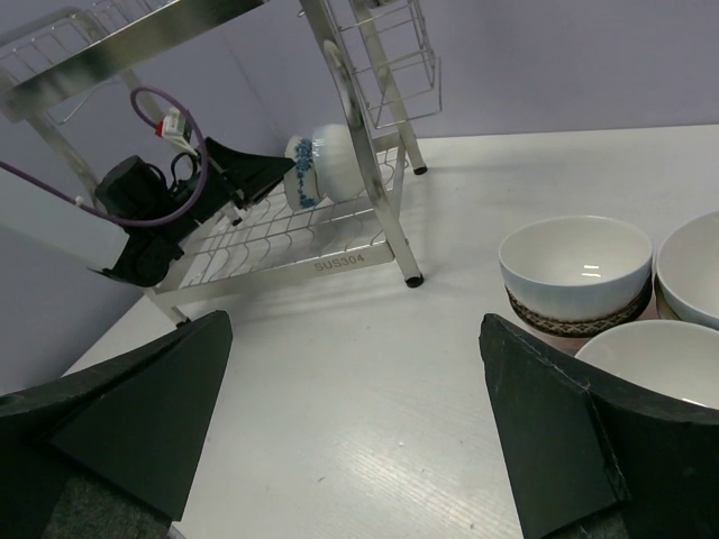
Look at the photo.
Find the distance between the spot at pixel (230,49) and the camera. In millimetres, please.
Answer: around 947 millimetres
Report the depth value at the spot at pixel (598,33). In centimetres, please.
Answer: around 56.0 centimetres
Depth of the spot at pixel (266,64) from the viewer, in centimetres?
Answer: around 92.5 centimetres
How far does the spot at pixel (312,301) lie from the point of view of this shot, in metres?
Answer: around 0.610 metres
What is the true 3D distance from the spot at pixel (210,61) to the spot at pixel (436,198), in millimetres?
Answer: around 593 millimetres
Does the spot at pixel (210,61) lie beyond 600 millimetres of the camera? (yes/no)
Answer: yes
